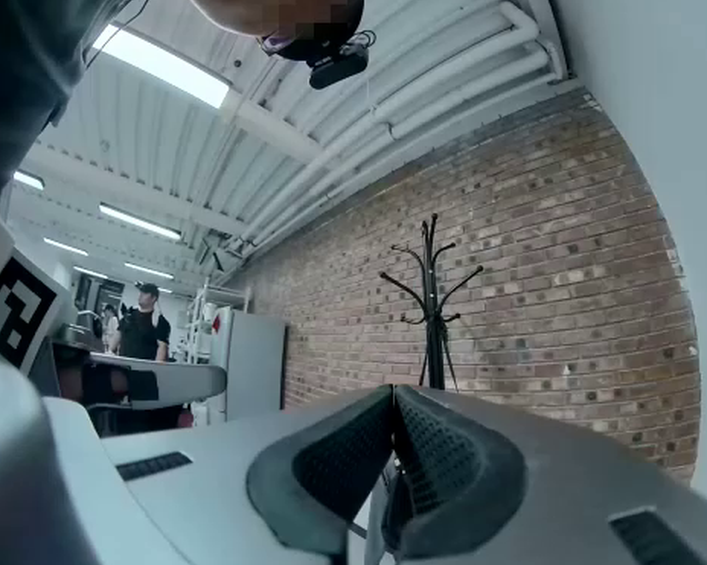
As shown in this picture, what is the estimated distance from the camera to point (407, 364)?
1151 millimetres

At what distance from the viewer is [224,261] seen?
3584 millimetres

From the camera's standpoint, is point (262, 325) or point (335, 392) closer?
point (335, 392)

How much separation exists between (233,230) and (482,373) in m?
3.373

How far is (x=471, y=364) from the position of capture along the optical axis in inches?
35.50

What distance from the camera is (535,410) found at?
0.658 meters

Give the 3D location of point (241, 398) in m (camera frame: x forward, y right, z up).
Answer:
(1.724, -0.922, -0.927)

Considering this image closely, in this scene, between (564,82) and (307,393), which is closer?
(564,82)

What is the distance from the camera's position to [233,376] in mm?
1722

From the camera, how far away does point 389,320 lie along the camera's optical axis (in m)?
1.305

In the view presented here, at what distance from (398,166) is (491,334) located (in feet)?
4.355

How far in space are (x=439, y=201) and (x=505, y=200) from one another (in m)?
0.386

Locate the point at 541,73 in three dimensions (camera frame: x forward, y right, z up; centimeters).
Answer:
(66.1, 91.9, 108.6)

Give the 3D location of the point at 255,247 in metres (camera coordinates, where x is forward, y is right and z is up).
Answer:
(2.883, -1.265, 0.434)

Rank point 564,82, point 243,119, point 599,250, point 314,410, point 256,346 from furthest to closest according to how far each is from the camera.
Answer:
point 256,346 → point 243,119 → point 564,82 → point 599,250 → point 314,410

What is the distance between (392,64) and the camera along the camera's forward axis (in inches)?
42.90

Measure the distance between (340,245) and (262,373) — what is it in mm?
1264

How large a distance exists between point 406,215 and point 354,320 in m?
0.766

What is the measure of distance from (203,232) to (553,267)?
4181mm

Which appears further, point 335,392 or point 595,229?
point 335,392

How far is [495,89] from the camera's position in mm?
844

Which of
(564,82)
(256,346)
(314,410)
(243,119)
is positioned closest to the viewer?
(314,410)

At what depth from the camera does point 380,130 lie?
1308 millimetres
